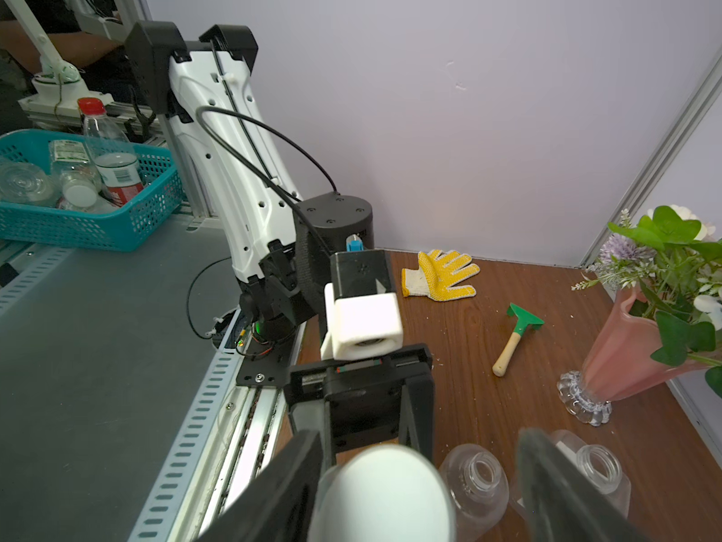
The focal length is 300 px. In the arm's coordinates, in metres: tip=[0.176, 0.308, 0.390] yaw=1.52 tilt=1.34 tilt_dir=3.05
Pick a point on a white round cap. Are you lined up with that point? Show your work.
White round cap: at (386, 501)
Going straight down, the gripper lands at: (407, 448)
Gap right in the picture ≈ -0.005 m
Gap up in the picture ≈ -0.013 m
Picture right, in the arm's axes = (cos(yaw), sin(yaw)) = (cos(1.52), sin(1.52)) = (0.051, 0.999)
Picture up, in the arm's axes = (-sin(yaw), cos(yaw)) = (-0.999, 0.051)
Move = gap right × picture right + gap up × picture up = -0.005 × (0.051, 0.999) + (-0.013) × (-0.999, 0.051) = (0.013, -0.006) m
Goal = tip + move = (0.176, 0.308) + (0.013, -0.006) = (0.189, 0.302) m
Length of the move = √(0.013² + (-0.006)²) = 0.014 m
Lined up (within 0.02 m)? 0.014 < 0.02, so yes
